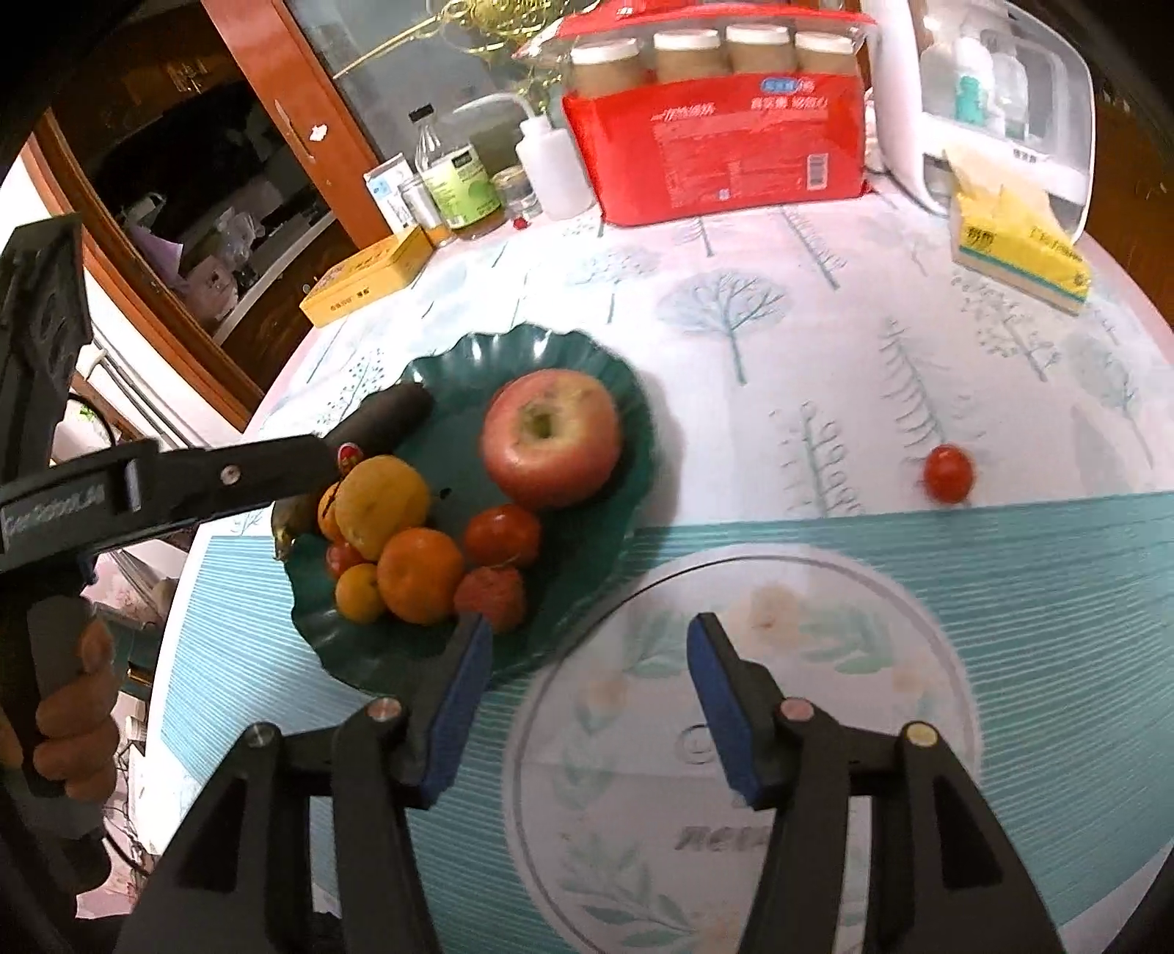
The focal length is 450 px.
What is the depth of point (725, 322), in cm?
26.9
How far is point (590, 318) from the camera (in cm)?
31.1
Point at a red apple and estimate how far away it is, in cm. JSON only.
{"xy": [552, 439], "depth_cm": 18.5}
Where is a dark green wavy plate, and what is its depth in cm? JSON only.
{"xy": [585, 538], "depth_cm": 20.6}
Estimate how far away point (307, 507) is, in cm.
24.0
